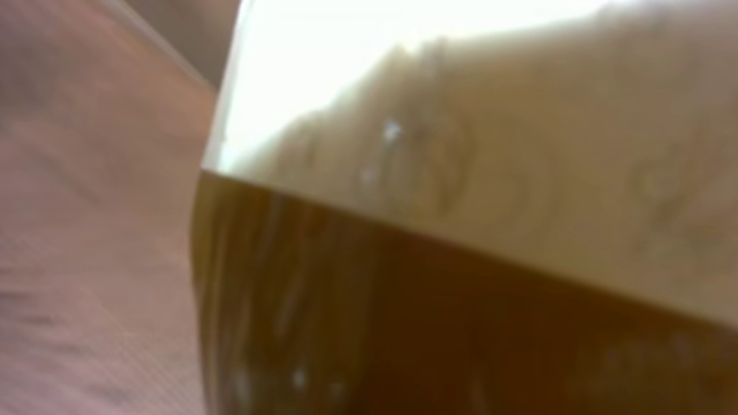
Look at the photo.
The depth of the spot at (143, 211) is 47cm.
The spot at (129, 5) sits 64cm from the camera.
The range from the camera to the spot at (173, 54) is 61cm.
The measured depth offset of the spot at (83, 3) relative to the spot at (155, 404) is 27cm.
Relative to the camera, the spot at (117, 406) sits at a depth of 37cm.
